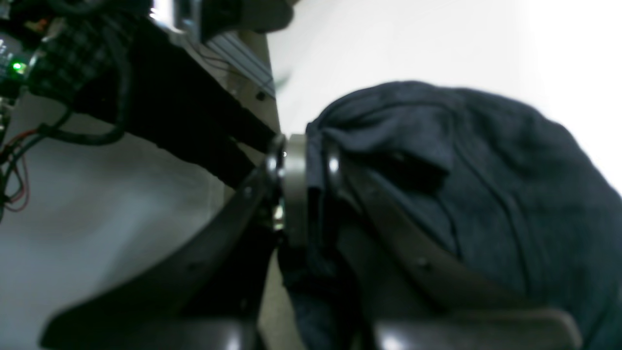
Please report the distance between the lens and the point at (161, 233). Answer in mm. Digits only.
1316
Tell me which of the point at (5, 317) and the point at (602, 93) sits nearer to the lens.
point at (602, 93)
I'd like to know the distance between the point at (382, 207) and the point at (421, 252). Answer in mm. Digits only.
19
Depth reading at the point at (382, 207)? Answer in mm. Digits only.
77
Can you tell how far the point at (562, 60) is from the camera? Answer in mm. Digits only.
153
